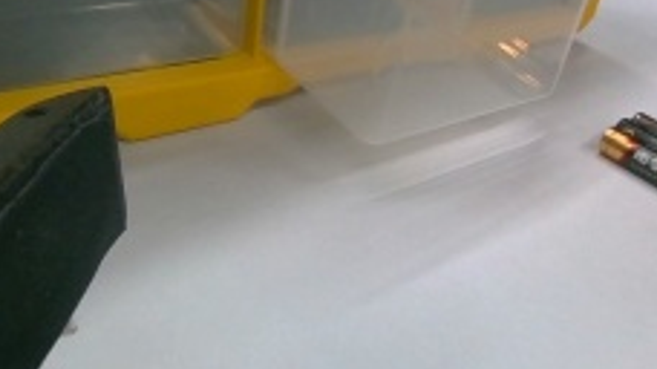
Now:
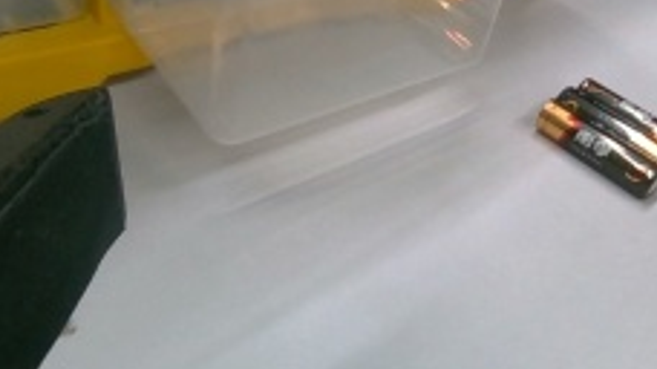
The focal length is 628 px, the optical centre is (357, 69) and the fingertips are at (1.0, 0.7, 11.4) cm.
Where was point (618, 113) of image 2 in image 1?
out of view
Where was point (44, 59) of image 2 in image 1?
[212, 83]
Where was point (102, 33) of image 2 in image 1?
[255, 64]
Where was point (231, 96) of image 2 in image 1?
[380, 107]
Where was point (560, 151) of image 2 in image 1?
[620, 169]
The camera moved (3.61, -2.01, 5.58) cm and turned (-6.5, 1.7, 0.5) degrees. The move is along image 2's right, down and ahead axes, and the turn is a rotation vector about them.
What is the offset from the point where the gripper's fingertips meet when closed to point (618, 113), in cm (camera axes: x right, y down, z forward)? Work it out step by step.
Match in image 1: out of view, so can't triangulate
Depth by eye ≈ 25.2 cm
Right of the camera = (x - centre x) * depth / focal length = (618 - 357) * 25.2 / 628 = 10.5 cm
Down from the camera = (y - centre y) * depth / focal length = (113 - 69) * 25.2 / 628 = 1.8 cm
From the fingertips = (right, down, depth) - fingertips = (10.5, 1.8, 25.2) - (1.0, 0.7, 11.4) = (9.5, 1.1, 13.8) cm
Between the fingers? no
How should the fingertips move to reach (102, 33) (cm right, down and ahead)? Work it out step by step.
Match in image 1: (255, 64)
Lens distortion: small
Without the rotation = (255, 64) rotated by (6.5, -1.7, -0.5) degrees = (235, -7)
Shift in x = 235 - 102 = 133 px
Pixels from centre = 235 - 357 = -122 px
Depth = (focal length * move right - pixels from centre * move ahead) / shift = (628 * 3.61 - (-122) * 5.58) / 133 = (2267.08 - (-680.76)) / 133 = 2947.84 / 133 = 22.2 cm
Right of the camera = (x - centre x) * depth / focal length = (102 - 357) * 22.2 / 628 = -9.0 cm
Down from the camera = (y - centre y) * depth / focal length = (33 - 69) * 22.2 / 628 = -1.3 cm
From the fingertips = (right, down, depth) - fingertips = (-9.0, -1.3, 22.2) - (1.0, 0.7, 11.4) = (-10.0, -2.0, 10.8) cm
Between the fingers? no
